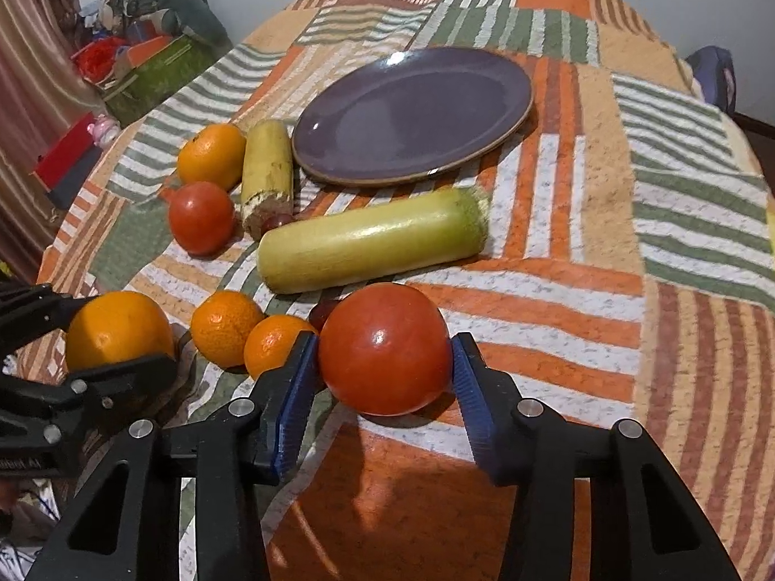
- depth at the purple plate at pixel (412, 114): 255 mm
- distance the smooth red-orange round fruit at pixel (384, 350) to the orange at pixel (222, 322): 81 mm
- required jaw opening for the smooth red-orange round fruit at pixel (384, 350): 42 mm
